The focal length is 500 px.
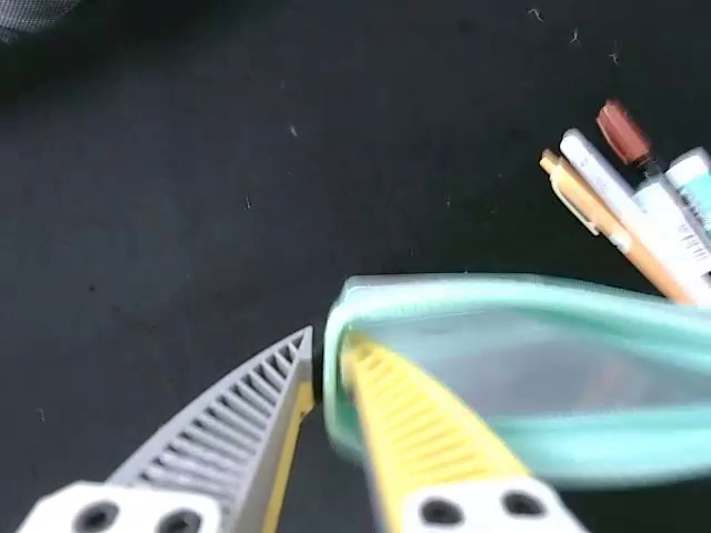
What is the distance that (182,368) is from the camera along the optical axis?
32.0 cm

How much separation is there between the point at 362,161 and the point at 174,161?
130 mm

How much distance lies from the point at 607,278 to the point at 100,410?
1.059ft

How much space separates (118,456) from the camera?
0.318m

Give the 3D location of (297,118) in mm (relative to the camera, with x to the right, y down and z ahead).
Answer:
(-31, -95, 339)

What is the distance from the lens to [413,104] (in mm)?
329

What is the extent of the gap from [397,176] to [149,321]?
0.612 feet

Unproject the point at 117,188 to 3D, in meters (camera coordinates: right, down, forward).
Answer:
(-0.156, -0.050, 0.351)

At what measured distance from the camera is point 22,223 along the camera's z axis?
356 mm

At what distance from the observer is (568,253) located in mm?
303

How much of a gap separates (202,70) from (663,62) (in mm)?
299

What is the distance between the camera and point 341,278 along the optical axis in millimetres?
318

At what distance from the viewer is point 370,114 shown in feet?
1.088

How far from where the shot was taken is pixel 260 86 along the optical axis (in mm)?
347

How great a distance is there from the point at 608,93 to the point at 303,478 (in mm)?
299

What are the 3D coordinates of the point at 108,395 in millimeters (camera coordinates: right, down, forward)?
(-150, 87, 325)

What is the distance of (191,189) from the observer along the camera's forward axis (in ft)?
1.124

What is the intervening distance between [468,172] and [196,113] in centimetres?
18.9
